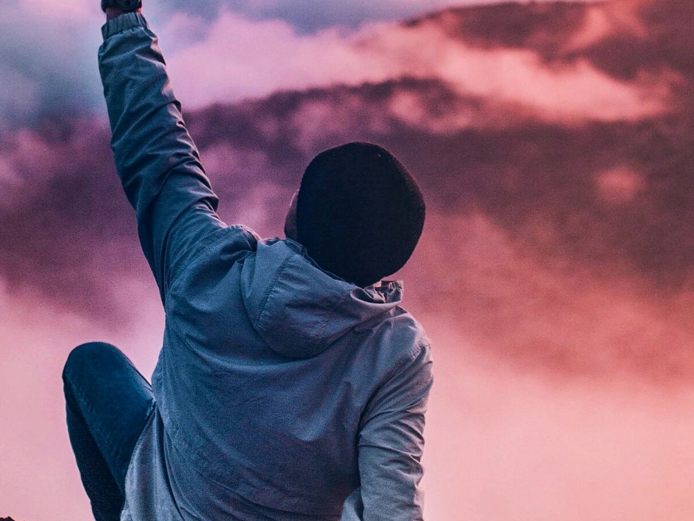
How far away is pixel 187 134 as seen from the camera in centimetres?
334

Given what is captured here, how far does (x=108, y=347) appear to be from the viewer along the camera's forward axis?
3758 millimetres

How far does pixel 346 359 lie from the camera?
2.96 meters

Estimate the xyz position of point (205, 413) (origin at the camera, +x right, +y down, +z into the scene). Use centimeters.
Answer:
(-40, 43, 311)

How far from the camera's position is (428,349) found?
9.93ft

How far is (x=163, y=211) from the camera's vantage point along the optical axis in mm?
3250

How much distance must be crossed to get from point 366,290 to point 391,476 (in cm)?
49

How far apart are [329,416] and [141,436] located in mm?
809

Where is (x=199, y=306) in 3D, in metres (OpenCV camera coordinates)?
(-0.41, 0.13, 3.05)

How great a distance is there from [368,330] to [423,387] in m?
0.21

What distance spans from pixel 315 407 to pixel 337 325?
25 cm

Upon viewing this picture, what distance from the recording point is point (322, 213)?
9.38ft

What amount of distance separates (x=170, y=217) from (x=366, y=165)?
697 mm

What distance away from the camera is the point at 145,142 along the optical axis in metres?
3.29

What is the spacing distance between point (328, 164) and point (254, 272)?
347 mm

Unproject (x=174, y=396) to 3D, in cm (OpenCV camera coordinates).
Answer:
(-50, 40, 323)

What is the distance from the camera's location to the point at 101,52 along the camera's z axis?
3390 millimetres

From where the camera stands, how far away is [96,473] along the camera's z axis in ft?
12.2
